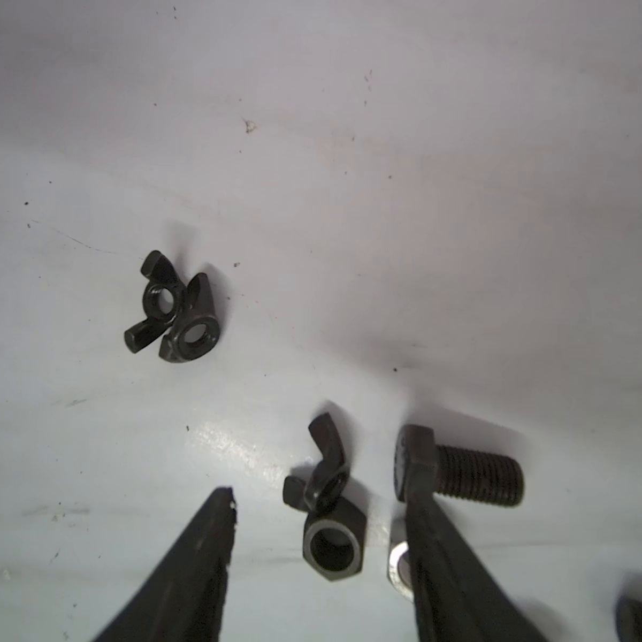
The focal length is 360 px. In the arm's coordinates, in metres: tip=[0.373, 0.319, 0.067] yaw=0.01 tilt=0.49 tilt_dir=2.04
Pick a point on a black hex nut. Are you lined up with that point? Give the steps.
Black hex nut: pixel (335, 547)
Going straight down, the gripper lands at: (348, 446)
Error right in the image ~ -0.005 m
Error up in the image ~ -0.039 m
Image right, in the arm's axes = (cos(yaw), sin(yaw)) = (cos(0.01), sin(0.01)) = (1.000, 0.010)
Image up, in the arm's axes = (-sin(yaw), cos(yaw)) = (-0.010, 1.000)
Move = error right * image right + error up * image up = -0.005 * (1.000, 0.010) + (-0.039) * (-0.010, 1.000) = (-0.005, -0.039) m
Goal = tip + move = (0.373, 0.319) + (-0.005, -0.039) = (0.368, 0.280) m
Distance to move = sqrt((-0.005)**2 + (-0.039)**2) = 0.039 m
Lined up (within 0.02 m)? 0.039 >= 0.02, so no
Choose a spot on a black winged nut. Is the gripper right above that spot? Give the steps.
Black winged nut: pixel (328, 456)
Going straight down, the gripper lands at: (348, 446)
Error right in the image ~ -0.007 m
Error up in the image ~ -0.002 m
Image right, in the arm's axes = (cos(yaw), sin(yaw)) = (cos(0.01), sin(0.01)) = (1.000, 0.010)
Image up, in the arm's axes = (-sin(yaw), cos(yaw)) = (-0.010, 1.000)
Move = error right * image right + error up * image up = -0.007 * (1.000, 0.010) + (-0.002) * (-0.010, 1.000) = (-0.007, -0.002) m
Goal = tip + move = (0.373, 0.319) + (-0.007, -0.002) = (0.366, 0.317) m
Distance to move = sqrt((-0.007)**2 + (-0.002)**2) = 0.007 m
Lined up (within 0.02 m)? 0.007 < 0.02, so yes
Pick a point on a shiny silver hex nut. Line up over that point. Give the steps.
Shiny silver hex nut: pixel (397, 560)
Going straight down, the gripper lands at: (348, 446)
Error right in the image ~ 0.019 m
Error up in the image ~ -0.037 m
Image right, in the arm's axes = (cos(yaw), sin(yaw)) = (cos(0.01), sin(0.01)) = (1.000, 0.010)
Image up, in the arm's axes = (-sin(yaw), cos(yaw)) = (-0.010, 1.000)
Move = error right * image right + error up * image up = 0.019 * (1.000, 0.010) + (-0.037) * (-0.010, 1.000) = (0.019, -0.037) m
Goal = tip + move = (0.373, 0.319) + (0.019, -0.037) = (0.392, 0.282) m
Distance to move = sqrt(0.019**2 + (-0.037)**2) = 0.042 m
Lined up to begin with (within 0.02 m)? 0.042 >= 0.02, so no
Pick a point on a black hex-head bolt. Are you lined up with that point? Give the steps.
Black hex-head bolt: pixel (460, 471)
Going straight down, the gripper lands at: (348, 446)
Error right in the image ~ 0.039 m
Error up in the image ~ 0.000 m
Image right, in the arm's axes = (cos(yaw), sin(yaw)) = (cos(0.01), sin(0.01)) = (1.000, 0.010)
Image up, in the arm's axes = (-sin(yaw), cos(yaw)) = (-0.010, 1.000)
Move = error right * image right + error up * image up = 0.039 * (1.000, 0.010) + 0.000 * (-0.010, 1.000) = (0.039, 0.000) m
Goal = tip + move = (0.373, 0.319) + (0.039, 0.000) = (0.412, 0.319) m
Distance to move = sqrt(0.039**2 + 0.000**2) = 0.039 m
Lined up (within 0.02 m)? 0.039 >= 0.02, so no
